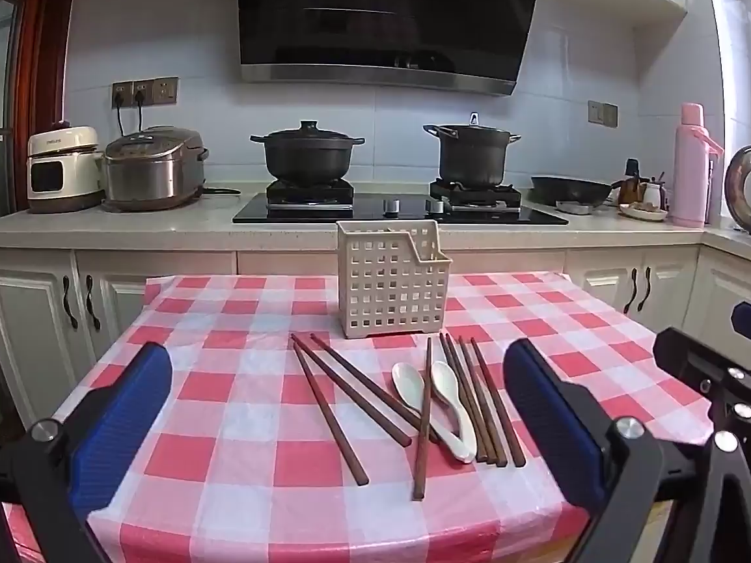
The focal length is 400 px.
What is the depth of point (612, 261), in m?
0.862
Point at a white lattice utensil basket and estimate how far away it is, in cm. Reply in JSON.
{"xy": [395, 266], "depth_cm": 51.8}
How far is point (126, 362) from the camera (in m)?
0.438
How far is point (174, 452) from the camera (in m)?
0.298
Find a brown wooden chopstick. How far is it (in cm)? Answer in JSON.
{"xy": [496, 399], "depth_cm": 37.9}
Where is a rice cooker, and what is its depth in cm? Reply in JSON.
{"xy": [63, 155], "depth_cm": 91.3}
